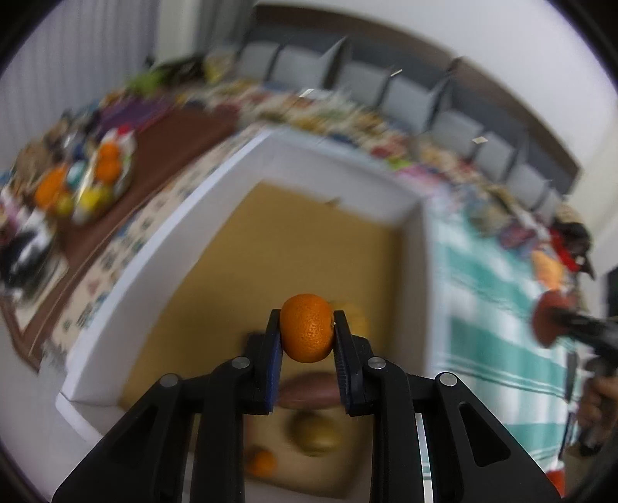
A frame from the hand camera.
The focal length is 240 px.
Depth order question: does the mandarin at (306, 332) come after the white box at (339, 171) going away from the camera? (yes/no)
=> No.
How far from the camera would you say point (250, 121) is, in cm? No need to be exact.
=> 84 centimeters.
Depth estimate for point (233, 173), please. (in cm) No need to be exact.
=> 30 centimeters.
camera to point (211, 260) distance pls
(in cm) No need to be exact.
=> 31 centimeters.
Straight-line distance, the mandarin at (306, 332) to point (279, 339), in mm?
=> 12 millimeters.
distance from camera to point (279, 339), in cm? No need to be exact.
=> 10 centimeters.
